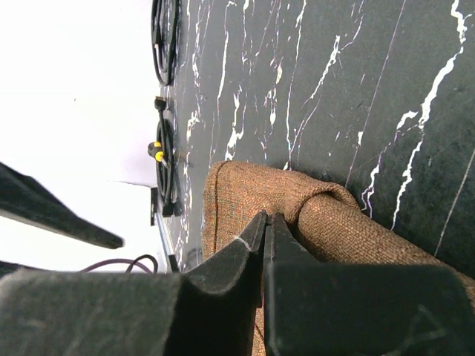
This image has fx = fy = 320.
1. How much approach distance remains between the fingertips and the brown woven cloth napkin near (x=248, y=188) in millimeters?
16 millimetres
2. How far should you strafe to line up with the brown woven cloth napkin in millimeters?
left 9 millimetres
